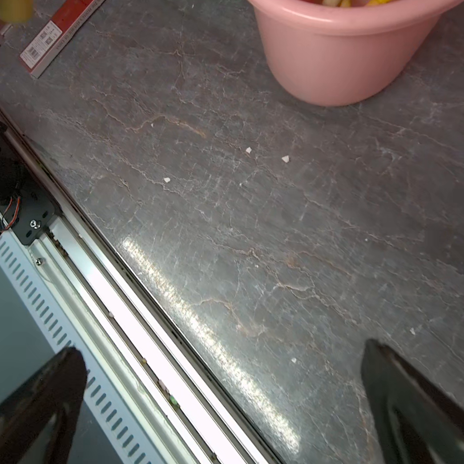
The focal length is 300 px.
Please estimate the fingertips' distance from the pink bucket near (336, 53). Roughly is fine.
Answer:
Distance is 23 cm.
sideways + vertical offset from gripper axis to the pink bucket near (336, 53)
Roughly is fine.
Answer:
Move the gripper 9 cm to the right and 7 cm up.
